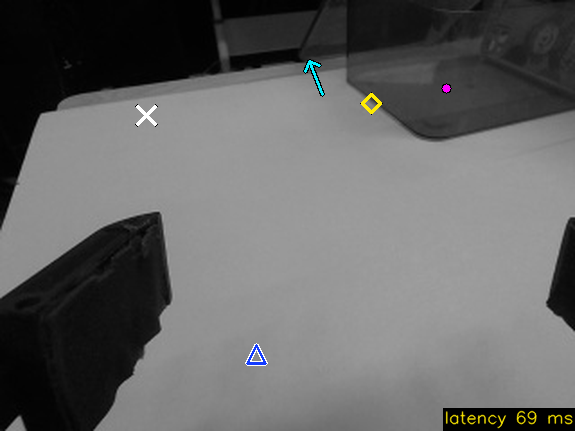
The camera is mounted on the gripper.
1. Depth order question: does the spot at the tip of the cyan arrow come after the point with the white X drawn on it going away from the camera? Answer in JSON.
{"value": true}
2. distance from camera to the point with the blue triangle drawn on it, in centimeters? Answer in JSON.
{"value_cm": 17.4}
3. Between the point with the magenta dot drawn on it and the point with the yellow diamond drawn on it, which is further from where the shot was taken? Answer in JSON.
{"value": "point with the yellow diamond drawn on it"}
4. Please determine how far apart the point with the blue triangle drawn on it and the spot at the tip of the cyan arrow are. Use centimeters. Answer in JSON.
{"value_cm": 40.5}
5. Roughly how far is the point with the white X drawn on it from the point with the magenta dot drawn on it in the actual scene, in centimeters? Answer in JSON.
{"value_cm": 26.5}
